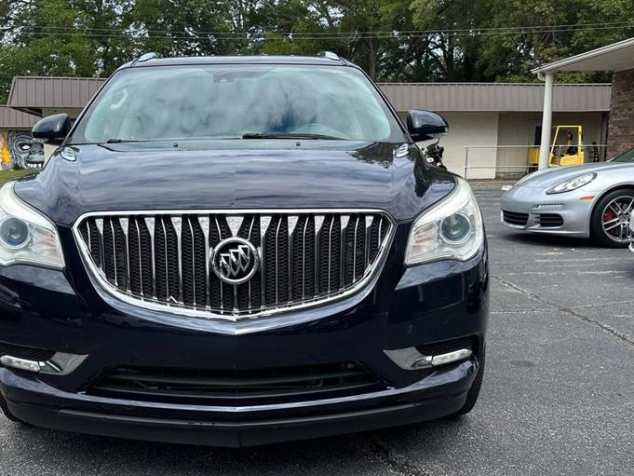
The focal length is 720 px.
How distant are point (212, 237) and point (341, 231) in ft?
1.45

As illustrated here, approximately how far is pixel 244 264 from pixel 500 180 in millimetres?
27516

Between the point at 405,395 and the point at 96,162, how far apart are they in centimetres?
152

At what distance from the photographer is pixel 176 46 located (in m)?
49.3

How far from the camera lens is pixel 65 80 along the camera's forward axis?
2812cm

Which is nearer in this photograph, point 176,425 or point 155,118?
point 176,425

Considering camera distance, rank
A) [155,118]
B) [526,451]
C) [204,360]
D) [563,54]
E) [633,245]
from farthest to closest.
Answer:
[563,54] → [633,245] → [155,118] → [526,451] → [204,360]

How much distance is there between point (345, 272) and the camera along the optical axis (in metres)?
2.49

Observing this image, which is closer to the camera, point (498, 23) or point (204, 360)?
point (204, 360)

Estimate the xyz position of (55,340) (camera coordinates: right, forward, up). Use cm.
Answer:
(-90, 240, -35)

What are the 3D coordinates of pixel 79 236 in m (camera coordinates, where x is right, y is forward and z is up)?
(-0.82, 2.44, 0.01)

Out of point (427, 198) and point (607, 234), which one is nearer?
point (427, 198)

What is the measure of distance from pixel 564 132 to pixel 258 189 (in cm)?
3179

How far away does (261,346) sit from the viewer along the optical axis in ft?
7.71

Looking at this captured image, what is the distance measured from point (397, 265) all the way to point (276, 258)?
0.43 m

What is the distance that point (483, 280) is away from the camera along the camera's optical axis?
9.08ft

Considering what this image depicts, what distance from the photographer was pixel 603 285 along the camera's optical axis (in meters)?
6.66

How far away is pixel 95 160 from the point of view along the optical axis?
2.92 meters

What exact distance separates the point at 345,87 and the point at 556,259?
191 inches

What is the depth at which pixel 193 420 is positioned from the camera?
2358 mm

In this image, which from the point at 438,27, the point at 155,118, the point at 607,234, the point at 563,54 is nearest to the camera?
the point at 155,118

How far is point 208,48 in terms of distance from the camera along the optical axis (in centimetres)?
4976

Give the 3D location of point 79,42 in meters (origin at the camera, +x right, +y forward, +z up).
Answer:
(-15.01, 45.09, 12.33)
